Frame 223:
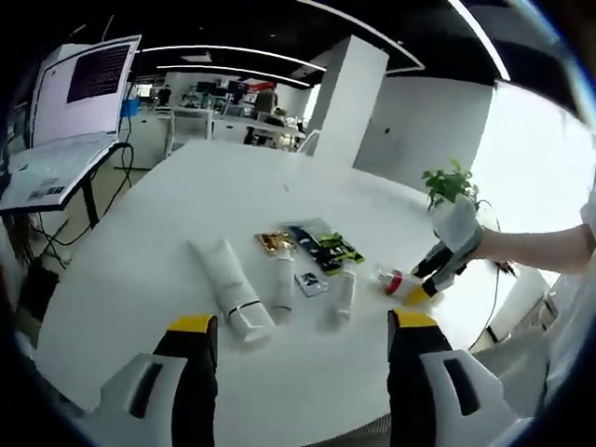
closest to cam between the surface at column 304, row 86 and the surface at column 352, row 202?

It looks like the surface at column 352, row 202 is nearer.

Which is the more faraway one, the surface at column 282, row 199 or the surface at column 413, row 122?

The surface at column 413, row 122, it's more distant.

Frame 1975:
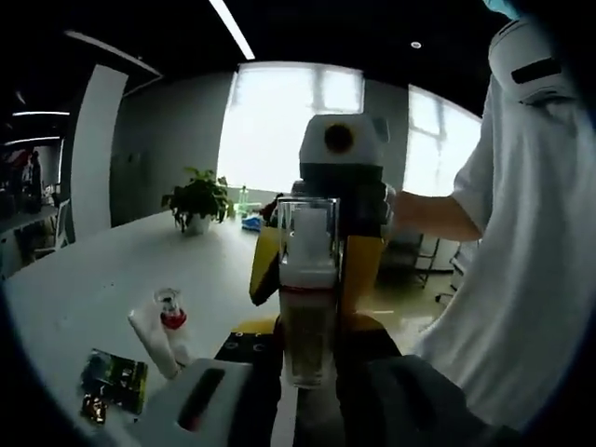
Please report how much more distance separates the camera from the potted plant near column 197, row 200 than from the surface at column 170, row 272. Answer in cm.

Around 32.3 cm deeper.

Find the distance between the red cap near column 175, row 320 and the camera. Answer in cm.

Its depth is about 22.2 cm.

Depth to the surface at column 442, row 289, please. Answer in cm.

202.5 cm or so.

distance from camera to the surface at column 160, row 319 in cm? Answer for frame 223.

Looks like 16.5 cm.

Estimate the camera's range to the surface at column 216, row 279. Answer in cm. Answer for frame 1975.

I'd say 57.8 cm.

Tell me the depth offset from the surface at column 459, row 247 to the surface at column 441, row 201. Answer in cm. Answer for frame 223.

Roughly 63.4 cm farther from the camera.

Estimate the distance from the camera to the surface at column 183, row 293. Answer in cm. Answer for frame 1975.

Maybe 46.8 cm.

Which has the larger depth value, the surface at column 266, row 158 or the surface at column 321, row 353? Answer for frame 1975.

I'd go with the surface at column 266, row 158.

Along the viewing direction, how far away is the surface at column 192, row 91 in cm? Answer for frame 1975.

207.0 cm from the camera.

